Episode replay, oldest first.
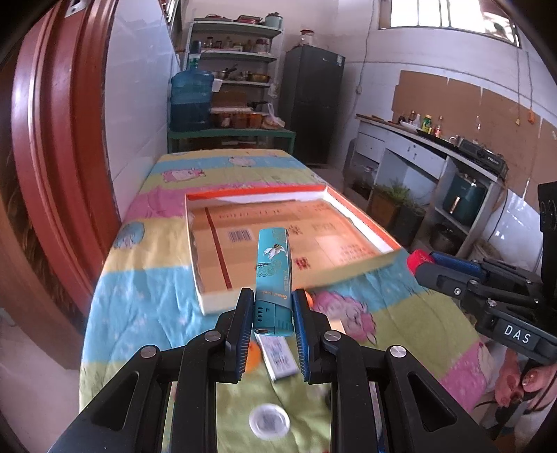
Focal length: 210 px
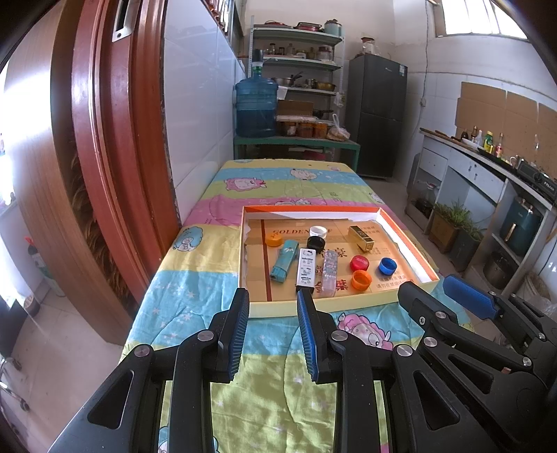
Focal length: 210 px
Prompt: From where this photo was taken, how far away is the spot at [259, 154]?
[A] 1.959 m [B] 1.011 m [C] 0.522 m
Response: [A] 1.959 m

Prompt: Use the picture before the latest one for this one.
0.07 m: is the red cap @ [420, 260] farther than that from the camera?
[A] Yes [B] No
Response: [A] Yes

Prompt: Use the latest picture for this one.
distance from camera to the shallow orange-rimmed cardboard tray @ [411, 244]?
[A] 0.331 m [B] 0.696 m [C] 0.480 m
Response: [A] 0.331 m

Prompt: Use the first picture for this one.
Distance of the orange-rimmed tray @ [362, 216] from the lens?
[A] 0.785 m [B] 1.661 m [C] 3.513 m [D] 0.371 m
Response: [D] 0.371 m

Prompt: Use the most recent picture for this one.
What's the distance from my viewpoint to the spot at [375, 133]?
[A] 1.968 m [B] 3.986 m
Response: [A] 1.968 m

